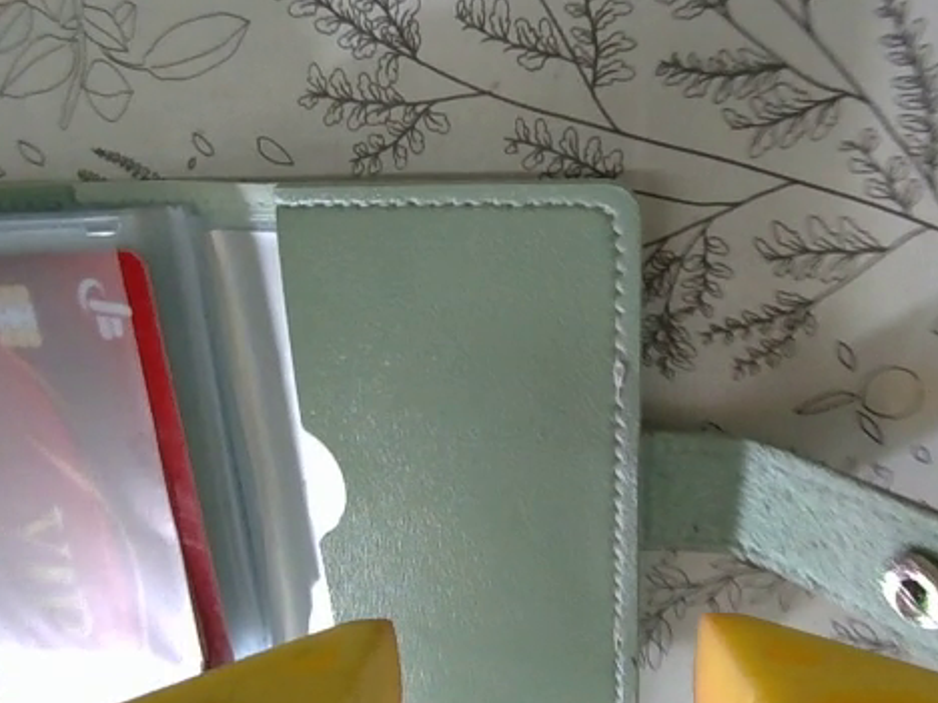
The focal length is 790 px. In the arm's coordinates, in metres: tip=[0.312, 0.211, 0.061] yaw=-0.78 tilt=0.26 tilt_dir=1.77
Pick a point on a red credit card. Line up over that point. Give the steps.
Red credit card: pixel (33, 355)
Where the gripper would land: (593, 510)
Offset right in the picture ≈ -0.100 m
Offset up in the picture ≈ 0.022 m
Picture right, in the arm's axes = (cos(yaw), sin(yaw)) = (cos(-0.78), sin(-0.78)) = (0.711, -0.703)
Picture up, in the arm's axes = (-sin(yaw), cos(yaw)) = (0.703, 0.711)
Move = offset right * picture right + offset up * picture up = -0.100 * (0.711, -0.703) + 0.022 * (0.703, 0.711) = (-0.056, 0.086) m
Goal = tip + move = (0.312, 0.211) + (-0.056, 0.086) = (0.256, 0.297) m
Distance to move = sqrt((-0.056)^2 + 0.086^2) = 0.103 m
Already lined up (within 0.02 m)? 0.103 >= 0.02, so no
